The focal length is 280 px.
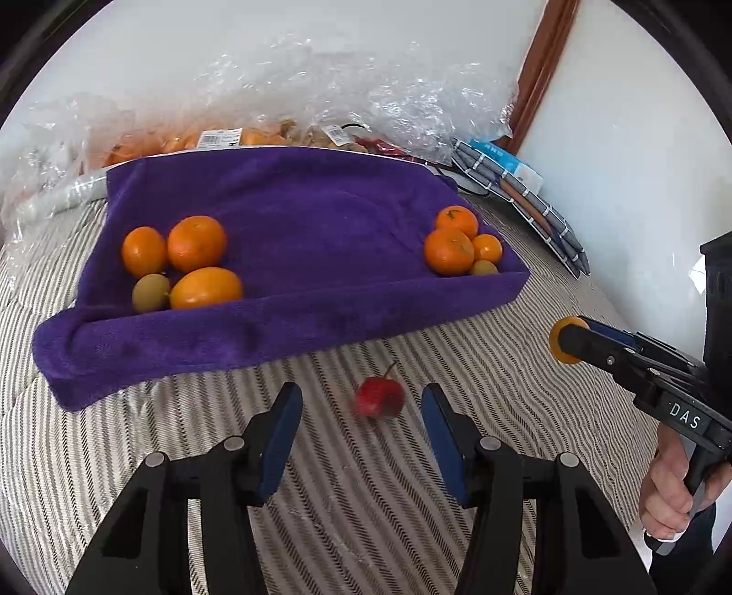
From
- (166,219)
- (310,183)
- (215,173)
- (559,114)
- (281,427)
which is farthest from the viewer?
(559,114)

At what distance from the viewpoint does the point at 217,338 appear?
4.61 inches

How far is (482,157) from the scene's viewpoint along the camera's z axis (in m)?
0.35

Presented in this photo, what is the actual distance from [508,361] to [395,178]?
0.24 metres

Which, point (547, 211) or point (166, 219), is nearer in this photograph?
point (166, 219)

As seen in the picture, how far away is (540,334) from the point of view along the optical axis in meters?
0.23

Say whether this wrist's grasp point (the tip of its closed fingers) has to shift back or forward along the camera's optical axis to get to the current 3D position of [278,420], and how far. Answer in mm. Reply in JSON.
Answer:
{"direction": "back", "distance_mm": 44}

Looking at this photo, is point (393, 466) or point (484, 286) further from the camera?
point (484, 286)

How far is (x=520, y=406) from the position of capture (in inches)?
6.64

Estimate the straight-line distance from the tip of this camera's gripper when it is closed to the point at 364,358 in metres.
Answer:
0.03

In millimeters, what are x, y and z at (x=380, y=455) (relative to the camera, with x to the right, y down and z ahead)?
(10, 68, 128)

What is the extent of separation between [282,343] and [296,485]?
7.0 centimetres

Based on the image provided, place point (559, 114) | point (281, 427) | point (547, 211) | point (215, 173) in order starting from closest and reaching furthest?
point (281, 427)
point (215, 173)
point (547, 211)
point (559, 114)

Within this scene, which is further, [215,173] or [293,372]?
[215,173]

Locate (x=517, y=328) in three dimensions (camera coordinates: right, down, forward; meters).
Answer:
(0.138, 0.010, 0.222)

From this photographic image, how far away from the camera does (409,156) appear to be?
1.131ft

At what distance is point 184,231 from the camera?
0.14 meters

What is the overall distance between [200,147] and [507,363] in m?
0.39

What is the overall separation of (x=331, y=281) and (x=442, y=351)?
89 millimetres

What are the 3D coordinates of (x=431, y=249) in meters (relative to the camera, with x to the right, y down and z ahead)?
(0.055, -0.053, 0.211)

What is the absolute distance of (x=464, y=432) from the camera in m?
0.08

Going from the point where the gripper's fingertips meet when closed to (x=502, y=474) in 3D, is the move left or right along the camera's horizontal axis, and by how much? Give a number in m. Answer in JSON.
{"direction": "right", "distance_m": 0.038}

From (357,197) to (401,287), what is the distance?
14.9 cm

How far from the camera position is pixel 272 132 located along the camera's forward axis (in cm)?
28.6

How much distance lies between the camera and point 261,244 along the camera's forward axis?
19.2cm

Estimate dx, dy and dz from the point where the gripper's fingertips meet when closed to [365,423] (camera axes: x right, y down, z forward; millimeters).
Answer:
(2, 20, 6)
